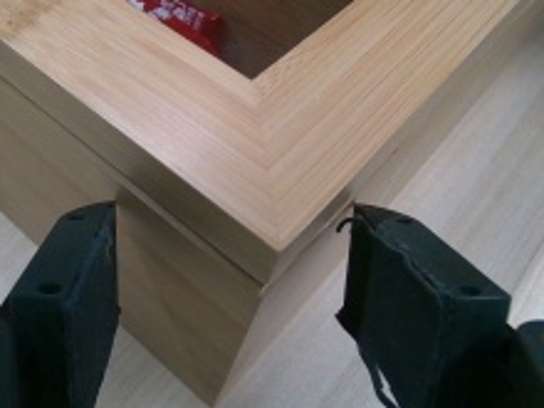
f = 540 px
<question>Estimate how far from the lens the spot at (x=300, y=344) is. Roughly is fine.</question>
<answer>0.16 metres.</answer>
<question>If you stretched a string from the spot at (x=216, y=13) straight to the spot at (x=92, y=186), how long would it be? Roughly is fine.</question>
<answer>0.09 metres.</answer>
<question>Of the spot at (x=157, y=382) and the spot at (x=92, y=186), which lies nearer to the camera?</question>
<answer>The spot at (x=92, y=186).</answer>
